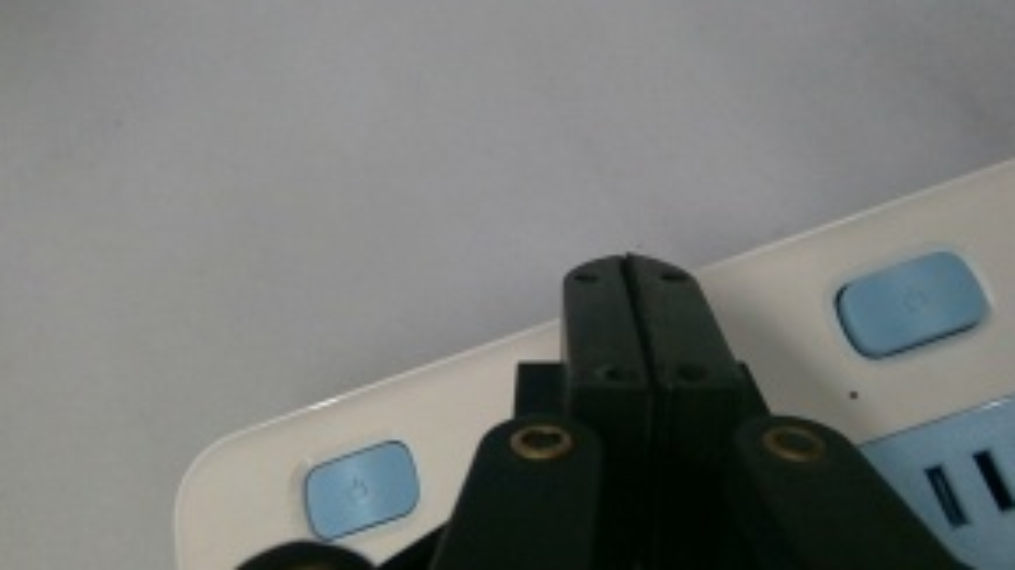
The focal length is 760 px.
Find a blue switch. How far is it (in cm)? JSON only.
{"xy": [362, 484], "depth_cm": 11.5}
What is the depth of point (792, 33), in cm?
15.5
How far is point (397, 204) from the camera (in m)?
0.163
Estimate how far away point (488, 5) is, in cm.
17.5
